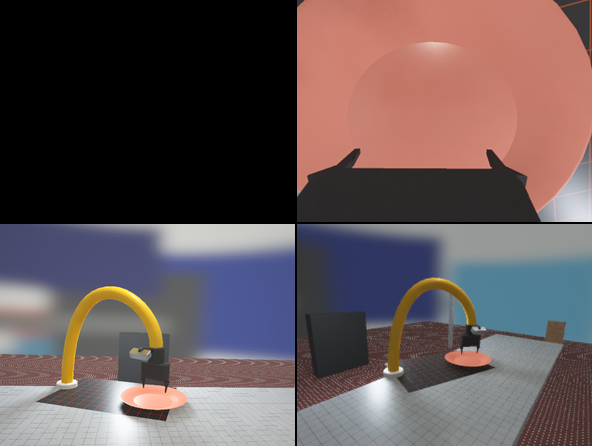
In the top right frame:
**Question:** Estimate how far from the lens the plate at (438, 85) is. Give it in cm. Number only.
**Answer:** 19.2

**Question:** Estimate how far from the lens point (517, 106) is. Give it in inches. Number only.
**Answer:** 8.0

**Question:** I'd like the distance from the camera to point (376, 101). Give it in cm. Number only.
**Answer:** 19.6

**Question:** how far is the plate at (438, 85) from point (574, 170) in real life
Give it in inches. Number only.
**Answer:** 5.5

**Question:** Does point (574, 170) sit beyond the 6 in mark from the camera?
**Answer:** Yes

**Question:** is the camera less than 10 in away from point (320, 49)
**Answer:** Yes

